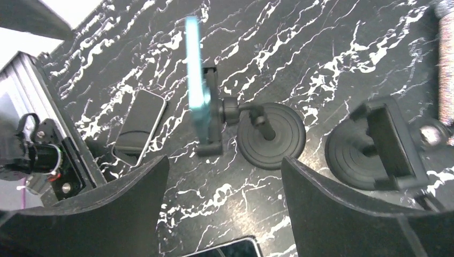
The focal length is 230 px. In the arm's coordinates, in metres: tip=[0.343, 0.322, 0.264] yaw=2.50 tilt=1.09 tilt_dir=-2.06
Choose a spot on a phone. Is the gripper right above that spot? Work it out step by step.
Phone: at (194, 70)
Spot straight below the gripper: (267, 172)
Gap right in the image: about -0.007 m
Gap up in the image: about 0.048 m
Image right, in the arm's axes = (cos(yaw), sin(yaw)) = (cos(2.50), sin(2.50)) = (-0.801, 0.598)
Image up, in the arm's axes = (-sin(yaw), cos(yaw)) = (-0.598, -0.801)
Move = gap right * image right + gap up * image up = -0.007 * (-0.801, 0.598) + 0.048 * (-0.598, -0.801) = (-0.023, -0.043) m
Target = tip + move = (0.343, 0.322) + (-0.023, -0.043) = (0.320, 0.279) m
Length of the move = sqrt((-0.023)^2 + (-0.043)^2) = 0.049 m
Lined up (within 0.02 m)? 0.049 >= 0.02, so no
